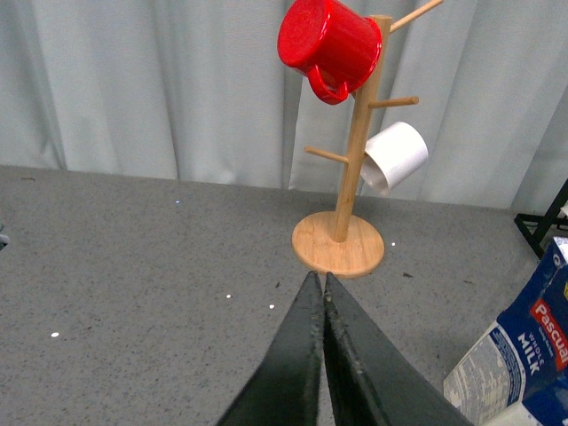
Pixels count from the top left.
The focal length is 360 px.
Prompt: Could you tell me the width of the cup located at [395, 151]?
A: 10.0 cm
B: 4.0 cm
C: 6.3 cm
Response: C: 6.3 cm

Prompt: I'd like the real length of the cup located at [395, 151], please.
A: 9.1 cm
B: 4.4 cm
Response: A: 9.1 cm

Prompt: Camera-to-red mug range?
A: 29.4 cm
B: 20.0 cm
Response: A: 29.4 cm

